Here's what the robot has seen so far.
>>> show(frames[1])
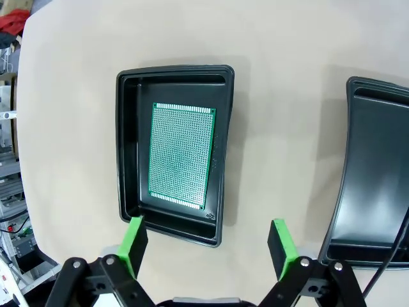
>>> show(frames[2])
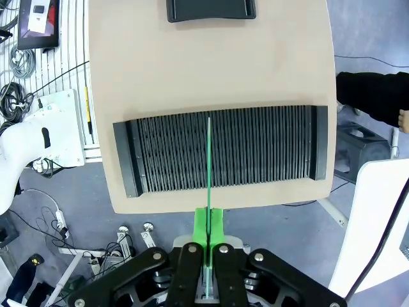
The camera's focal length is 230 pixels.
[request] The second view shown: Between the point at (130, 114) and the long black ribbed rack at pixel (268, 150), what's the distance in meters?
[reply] about 0.333 meters
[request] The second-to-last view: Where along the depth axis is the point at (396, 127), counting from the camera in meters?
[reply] about 0.178 meters
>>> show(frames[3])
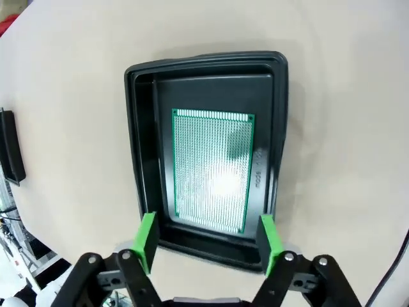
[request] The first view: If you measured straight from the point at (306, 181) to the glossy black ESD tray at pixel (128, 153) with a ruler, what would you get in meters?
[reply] about 0.210 meters
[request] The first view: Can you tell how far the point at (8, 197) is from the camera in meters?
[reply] about 1.442 meters
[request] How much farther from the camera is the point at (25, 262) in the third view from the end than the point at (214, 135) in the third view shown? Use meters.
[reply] 1.506 meters
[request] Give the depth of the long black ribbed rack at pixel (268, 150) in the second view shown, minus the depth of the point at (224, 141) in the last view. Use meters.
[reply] 0.307 meters
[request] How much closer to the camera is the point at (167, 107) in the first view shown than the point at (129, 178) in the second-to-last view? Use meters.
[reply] 0.242 meters
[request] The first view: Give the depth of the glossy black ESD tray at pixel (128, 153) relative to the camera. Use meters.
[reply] about 0.274 meters
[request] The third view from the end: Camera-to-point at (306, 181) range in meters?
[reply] about 0.225 meters
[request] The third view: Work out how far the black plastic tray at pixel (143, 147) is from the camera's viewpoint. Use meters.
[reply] about 0.215 meters
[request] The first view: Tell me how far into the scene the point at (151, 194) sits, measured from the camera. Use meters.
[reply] about 0.293 meters
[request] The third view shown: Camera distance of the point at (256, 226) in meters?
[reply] about 0.217 meters
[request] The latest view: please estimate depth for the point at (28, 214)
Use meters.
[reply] about 0.504 meters
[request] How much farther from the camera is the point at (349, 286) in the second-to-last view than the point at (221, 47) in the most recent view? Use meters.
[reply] 0.519 meters
